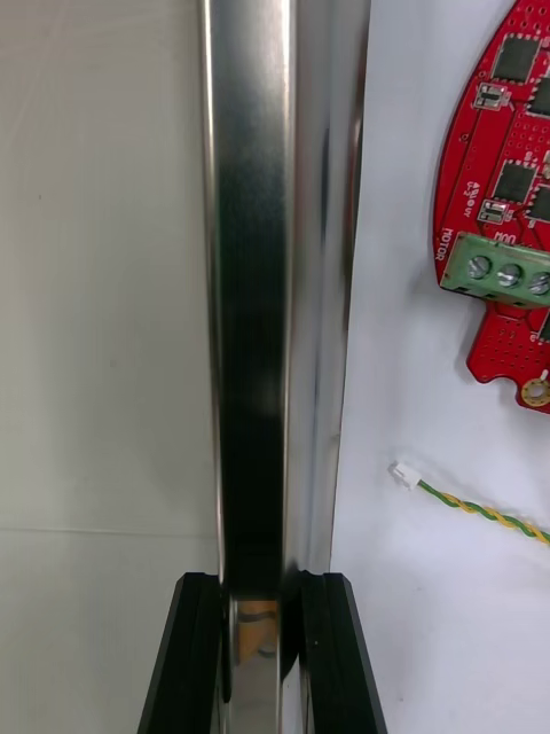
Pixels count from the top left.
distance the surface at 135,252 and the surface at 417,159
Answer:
5.8 cm
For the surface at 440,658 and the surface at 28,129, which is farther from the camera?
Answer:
the surface at 440,658
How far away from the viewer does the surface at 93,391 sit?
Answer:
10.6 cm
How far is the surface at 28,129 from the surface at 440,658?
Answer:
16.3 cm
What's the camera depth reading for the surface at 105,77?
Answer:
8.3 cm
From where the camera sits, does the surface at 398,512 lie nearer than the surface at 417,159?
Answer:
no
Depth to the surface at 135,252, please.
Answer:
9.4 cm
